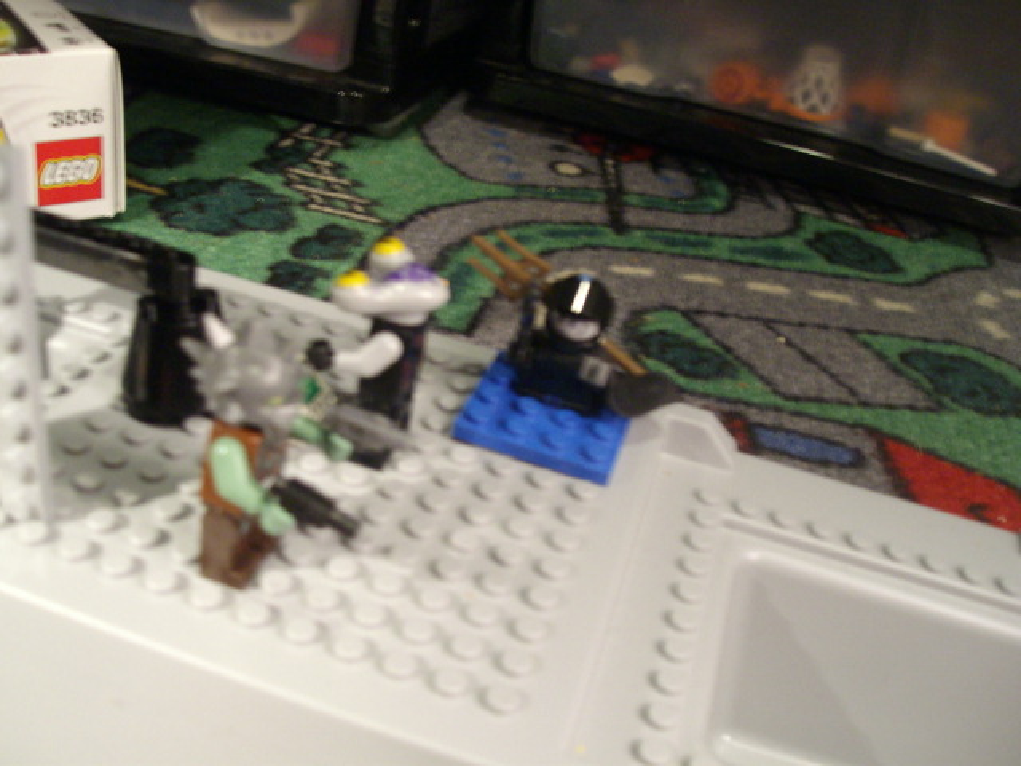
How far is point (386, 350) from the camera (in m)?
0.18
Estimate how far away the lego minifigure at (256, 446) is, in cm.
16.0
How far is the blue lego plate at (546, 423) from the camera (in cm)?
22.0
